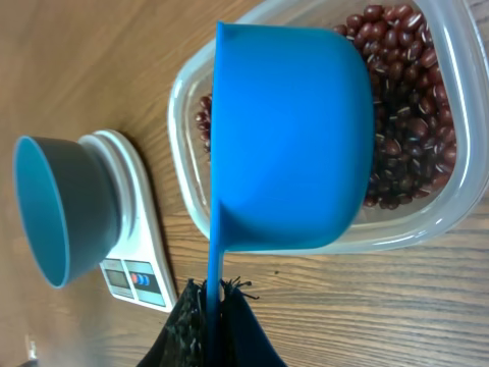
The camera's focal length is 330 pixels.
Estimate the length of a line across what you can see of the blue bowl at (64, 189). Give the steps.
Real size ≈ 14.0 cm
Edges: (43, 138), (89, 269)
Apparent size = sqrt((89 - 43)^2 + (269 - 138)^2) = 139 px
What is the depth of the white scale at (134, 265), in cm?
39.6
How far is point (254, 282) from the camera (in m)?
0.285
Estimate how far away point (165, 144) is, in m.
0.345
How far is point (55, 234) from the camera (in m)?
0.424
